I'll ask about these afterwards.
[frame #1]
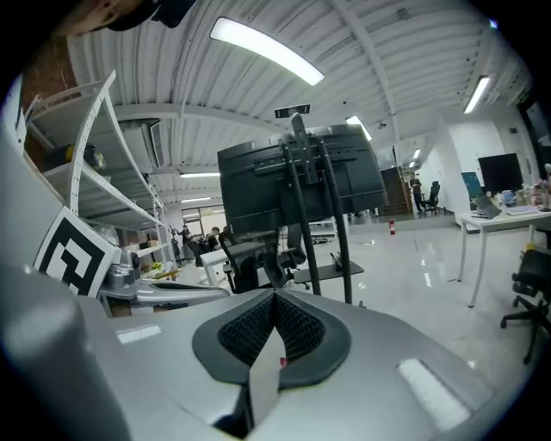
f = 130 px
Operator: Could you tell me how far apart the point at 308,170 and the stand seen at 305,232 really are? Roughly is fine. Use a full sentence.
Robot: The real-world distance between the point at 308,170 and the stand seen at 305,232 is approximately 0.37 meters.
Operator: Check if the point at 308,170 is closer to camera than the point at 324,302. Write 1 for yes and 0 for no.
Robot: 0
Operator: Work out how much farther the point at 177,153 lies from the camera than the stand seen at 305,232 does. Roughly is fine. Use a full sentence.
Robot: Along the optical axis, the point at 177,153 is offset behind the stand seen at 305,232 by 1.48 meters.
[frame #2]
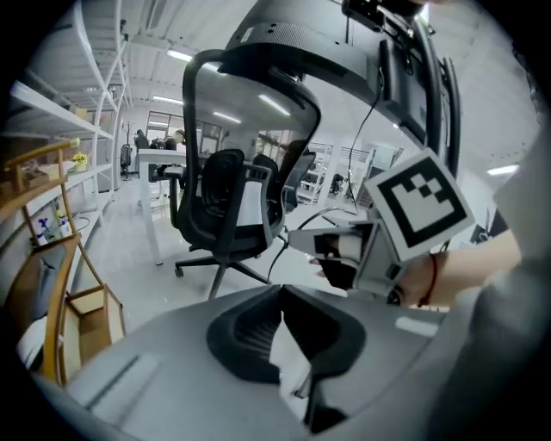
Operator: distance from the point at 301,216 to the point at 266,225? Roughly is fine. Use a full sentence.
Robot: The point at 301,216 and the point at 266,225 are 2.06 meters apart.
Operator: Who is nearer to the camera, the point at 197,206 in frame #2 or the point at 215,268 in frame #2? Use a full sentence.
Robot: Of the two, the point at 197,206 in frame #2 and the point at 215,268 in frame #2, the one nearest the camera is the point at 197,206 in frame #2.
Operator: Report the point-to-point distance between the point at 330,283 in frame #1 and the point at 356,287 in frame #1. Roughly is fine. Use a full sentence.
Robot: Between the point at 330,283 in frame #1 and the point at 356,287 in frame #1, the distance is 0.36 meters.
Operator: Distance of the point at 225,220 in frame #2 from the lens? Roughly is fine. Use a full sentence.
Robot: The point at 225,220 in frame #2 appears at a camera distance of 0.42 meters.
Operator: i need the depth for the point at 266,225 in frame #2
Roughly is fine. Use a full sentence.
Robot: The point at 266,225 in frame #2 is at a depth of 0.52 meters.
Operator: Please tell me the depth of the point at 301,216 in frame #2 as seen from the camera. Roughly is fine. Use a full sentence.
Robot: The camera is separated from the point at 301,216 in frame #2 by 2.52 meters.
